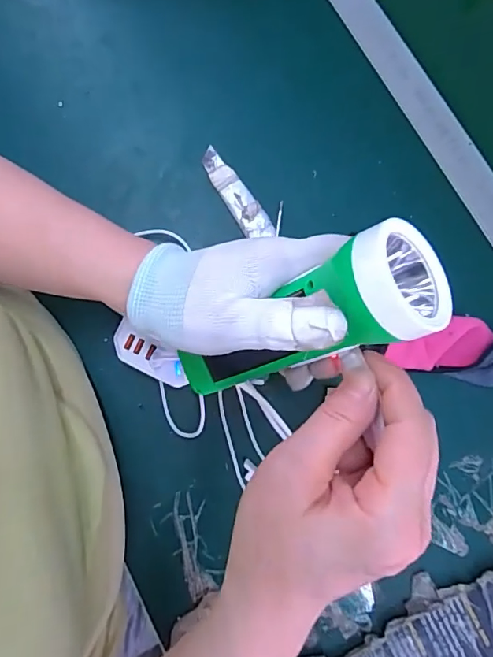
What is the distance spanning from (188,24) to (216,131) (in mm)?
118

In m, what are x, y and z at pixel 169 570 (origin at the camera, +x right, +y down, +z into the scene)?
(-0.060, 0.178, 0.388)

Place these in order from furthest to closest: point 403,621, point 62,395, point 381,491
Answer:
point 403,621 > point 62,395 > point 381,491

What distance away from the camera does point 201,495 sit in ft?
1.296

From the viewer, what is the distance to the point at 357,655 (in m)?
0.383

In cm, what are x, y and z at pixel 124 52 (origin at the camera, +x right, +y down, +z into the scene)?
(-11.8, -26.7, 41.2)

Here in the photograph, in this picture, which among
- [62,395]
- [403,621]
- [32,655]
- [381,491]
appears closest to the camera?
[381,491]

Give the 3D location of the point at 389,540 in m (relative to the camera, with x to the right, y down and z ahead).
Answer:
(0.053, 0.077, 0.193)

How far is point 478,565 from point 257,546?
261 millimetres

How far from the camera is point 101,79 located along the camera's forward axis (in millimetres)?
407

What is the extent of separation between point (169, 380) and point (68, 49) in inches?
12.71

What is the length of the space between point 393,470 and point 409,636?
0.252m

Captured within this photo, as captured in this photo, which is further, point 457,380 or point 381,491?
point 457,380

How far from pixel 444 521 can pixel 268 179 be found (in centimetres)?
31.8

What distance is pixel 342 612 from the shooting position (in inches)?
15.54

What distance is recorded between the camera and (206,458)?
395 mm

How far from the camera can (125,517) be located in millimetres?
390

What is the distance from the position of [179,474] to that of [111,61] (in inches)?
14.77

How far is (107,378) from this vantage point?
1.303 feet

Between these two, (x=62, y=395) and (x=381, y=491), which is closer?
(x=381, y=491)

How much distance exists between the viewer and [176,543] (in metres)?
0.391

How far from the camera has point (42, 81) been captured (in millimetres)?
404
